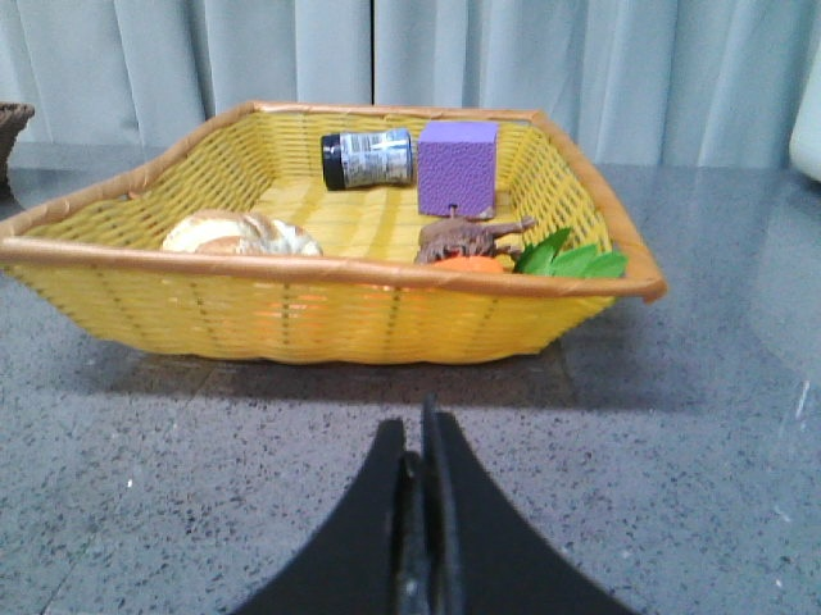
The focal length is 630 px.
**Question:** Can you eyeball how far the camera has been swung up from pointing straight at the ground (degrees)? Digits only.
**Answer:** 64

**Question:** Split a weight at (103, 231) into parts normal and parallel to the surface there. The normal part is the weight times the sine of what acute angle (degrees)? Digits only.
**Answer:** 32

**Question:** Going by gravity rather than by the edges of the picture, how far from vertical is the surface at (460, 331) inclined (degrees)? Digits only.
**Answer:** 30

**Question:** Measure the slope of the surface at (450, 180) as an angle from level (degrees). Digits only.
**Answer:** 86

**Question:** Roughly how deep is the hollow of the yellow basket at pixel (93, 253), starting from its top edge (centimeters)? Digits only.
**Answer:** 7

